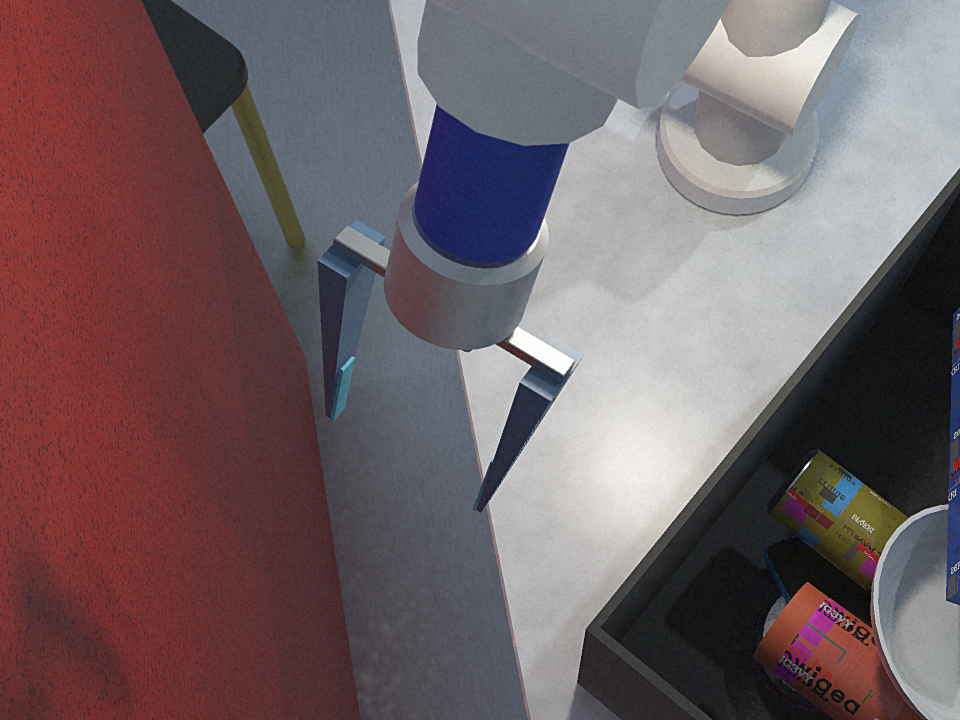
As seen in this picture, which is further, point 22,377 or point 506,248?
point 22,377

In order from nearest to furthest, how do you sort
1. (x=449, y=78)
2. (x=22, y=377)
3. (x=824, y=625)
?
(x=449, y=78) → (x=22, y=377) → (x=824, y=625)

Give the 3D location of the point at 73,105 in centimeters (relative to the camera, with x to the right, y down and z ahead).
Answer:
(-25.0, -15.6, 85.3)

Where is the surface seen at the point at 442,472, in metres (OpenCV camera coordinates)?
(-0.051, 0.154, 1.903)

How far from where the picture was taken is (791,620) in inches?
32.53

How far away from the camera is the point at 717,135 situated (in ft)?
3.342

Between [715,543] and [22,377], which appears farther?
[715,543]

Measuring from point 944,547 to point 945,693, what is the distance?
8.6 cm

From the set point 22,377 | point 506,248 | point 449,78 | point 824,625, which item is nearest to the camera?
point 449,78

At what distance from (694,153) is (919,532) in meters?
0.362

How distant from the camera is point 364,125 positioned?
2.098 m

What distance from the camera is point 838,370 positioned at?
101.8 cm

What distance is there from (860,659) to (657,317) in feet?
1.058

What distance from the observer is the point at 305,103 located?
211.6cm

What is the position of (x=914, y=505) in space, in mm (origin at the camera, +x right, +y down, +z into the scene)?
(307, 103, 981)

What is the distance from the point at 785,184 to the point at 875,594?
0.377 m

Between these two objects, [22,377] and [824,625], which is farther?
[824,625]

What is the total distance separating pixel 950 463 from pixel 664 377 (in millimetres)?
251

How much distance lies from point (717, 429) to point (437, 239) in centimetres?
54.1

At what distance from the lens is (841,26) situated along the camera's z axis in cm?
90.5

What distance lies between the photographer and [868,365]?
1019 mm

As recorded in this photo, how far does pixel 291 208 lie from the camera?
192.8 cm

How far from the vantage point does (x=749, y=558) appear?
38.30 inches
